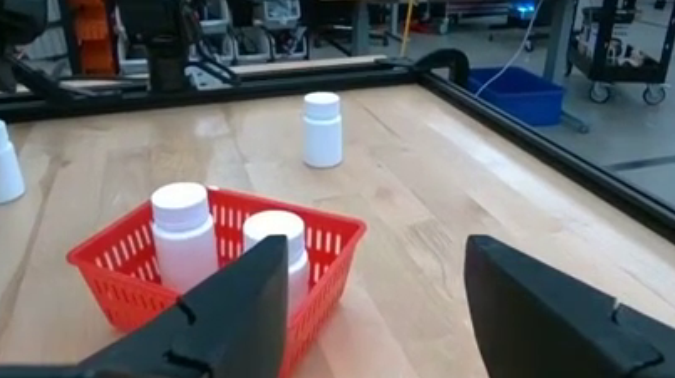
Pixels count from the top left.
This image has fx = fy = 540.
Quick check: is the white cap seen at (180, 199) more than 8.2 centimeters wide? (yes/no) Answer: no
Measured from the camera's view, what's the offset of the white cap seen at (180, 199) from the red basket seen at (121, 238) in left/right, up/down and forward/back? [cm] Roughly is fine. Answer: right: 4, up: 3 and back: 0
